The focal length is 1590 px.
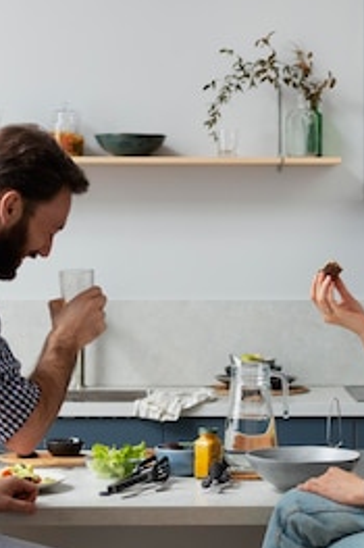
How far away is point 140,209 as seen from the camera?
5270 mm

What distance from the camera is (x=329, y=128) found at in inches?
207

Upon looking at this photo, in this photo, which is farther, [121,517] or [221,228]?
[221,228]

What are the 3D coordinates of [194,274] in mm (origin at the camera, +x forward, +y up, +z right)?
(5268, 0, 41)

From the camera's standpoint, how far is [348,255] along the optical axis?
5261 mm

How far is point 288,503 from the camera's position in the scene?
278 cm

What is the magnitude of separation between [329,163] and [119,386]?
0.99 metres

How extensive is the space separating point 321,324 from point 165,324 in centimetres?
52

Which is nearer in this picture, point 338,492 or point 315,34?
point 338,492

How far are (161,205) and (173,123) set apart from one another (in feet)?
0.87

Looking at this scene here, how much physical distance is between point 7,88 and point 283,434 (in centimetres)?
152

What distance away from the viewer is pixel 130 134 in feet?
16.8

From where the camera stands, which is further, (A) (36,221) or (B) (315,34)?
(B) (315,34)

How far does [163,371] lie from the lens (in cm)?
523

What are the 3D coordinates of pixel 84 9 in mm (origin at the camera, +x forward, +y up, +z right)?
(5237, 848, -315)

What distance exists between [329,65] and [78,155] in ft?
2.86

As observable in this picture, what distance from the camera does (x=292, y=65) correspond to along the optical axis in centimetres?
524

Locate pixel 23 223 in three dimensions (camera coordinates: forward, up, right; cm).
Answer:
(287, 9, -28)

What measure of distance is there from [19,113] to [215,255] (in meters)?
0.78

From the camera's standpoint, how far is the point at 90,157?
5.15 metres

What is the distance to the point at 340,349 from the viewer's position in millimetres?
5245
